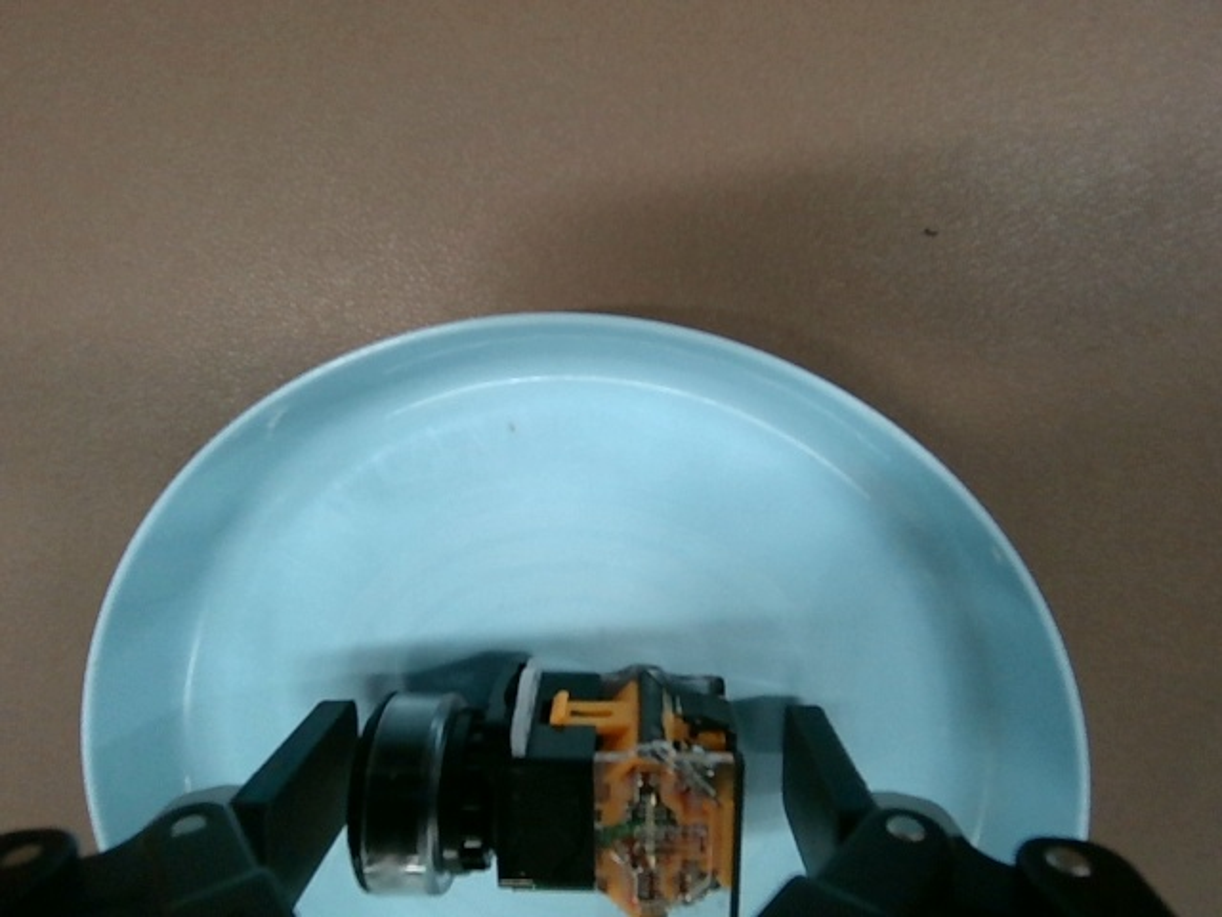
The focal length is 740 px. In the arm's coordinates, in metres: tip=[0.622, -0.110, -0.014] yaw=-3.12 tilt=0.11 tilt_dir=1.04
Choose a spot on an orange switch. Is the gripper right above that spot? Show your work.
Orange switch: at (575, 803)
Spot straight below the gripper: (570, 746)
Error right in the image: about 0.006 m
Error up in the image: about 0.013 m (measured parallel to the ground, though from here the point appears below the landing spot)
Image right, in the arm's axes = (cos(yaw), sin(yaw)) = (cos(-3.12), sin(-3.12)) = (-1.000, -0.022)
Image up, in the arm's axes = (-sin(yaw), cos(yaw)) = (0.022, -1.000)
Move = error right * image right + error up * image up = 0.006 * (-1.000, -0.022) + 0.013 * (0.022, -1.000) = (-0.006, -0.013) m
Target = tip + move = (0.622, -0.110) + (-0.006, -0.013) = (0.616, -0.123) m
Length of the move = sqrt((-0.006)^2 + (-0.013)^2) = 0.014 m
Lined up (within 0.02 m)? 0.014 < 0.02, so yes
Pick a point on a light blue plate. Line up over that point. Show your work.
Light blue plate: at (575, 440)
Spot straight below the gripper: (570, 746)
Error right in the image: about 0.006 m
Error up in the image: about 0.071 m
Image right, in the arm's axes = (cos(yaw), sin(yaw)) = (cos(-3.12), sin(-3.12)) = (-1.000, -0.022)
Image up, in the arm's axes = (-sin(yaw), cos(yaw)) = (0.022, -1.000)
Move = error right * image right + error up * image up = 0.006 * (-1.000, -0.022) + 0.071 * (0.022, -1.000) = (-0.004, -0.071) m
Target = tip + move = (0.622, -0.110) + (-0.004, -0.071) = (0.618, -0.181) m
Length of the move = sqrt((-0.004)^2 + (-0.071)^2) = 0.071 m
Lined up to begin with (within 0.02 m)? 0.071 >= 0.02, so no
